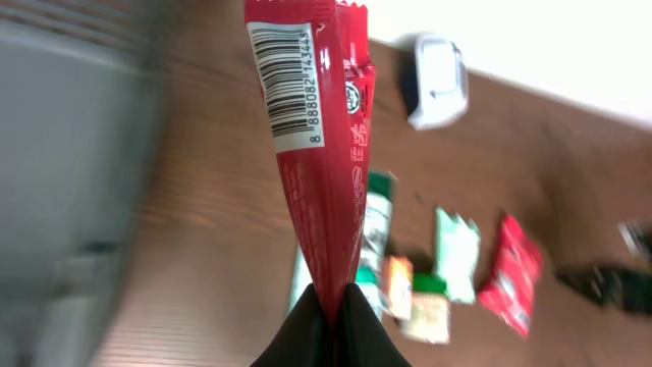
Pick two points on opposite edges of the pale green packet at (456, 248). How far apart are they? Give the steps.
Physical span ≈ 13.9 cm
Opposite edges: (454, 300), (458, 215)
Span in pixels = √((458 - 454)² + (300 - 215)²) = 85 px
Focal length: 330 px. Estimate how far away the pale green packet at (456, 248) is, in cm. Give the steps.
Depth = focal length × physical span / span in pixels = 330 × 13.9 / 85 = 54.0 cm
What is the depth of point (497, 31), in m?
0.553
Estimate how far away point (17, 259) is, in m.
0.348
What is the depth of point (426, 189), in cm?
56.2
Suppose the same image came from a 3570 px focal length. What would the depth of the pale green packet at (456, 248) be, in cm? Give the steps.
Depth = focal length × physical span / span in pixels = 3570 × 13.9 / 85 = 583.8 cm
